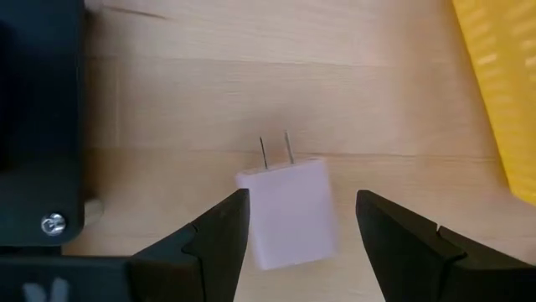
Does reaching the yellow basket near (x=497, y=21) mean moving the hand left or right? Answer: That's right.
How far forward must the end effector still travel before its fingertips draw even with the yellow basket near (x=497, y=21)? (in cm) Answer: Something like 3.8 centimeters.
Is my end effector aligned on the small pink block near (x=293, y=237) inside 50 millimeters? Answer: Yes.
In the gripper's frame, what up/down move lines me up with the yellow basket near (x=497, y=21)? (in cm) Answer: The gripper should go 7.0 centimeters up.
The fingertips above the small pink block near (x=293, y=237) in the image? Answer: Yes.
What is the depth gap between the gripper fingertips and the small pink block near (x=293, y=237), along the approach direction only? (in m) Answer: It's 0.007 meters.
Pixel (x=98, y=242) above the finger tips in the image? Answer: No.
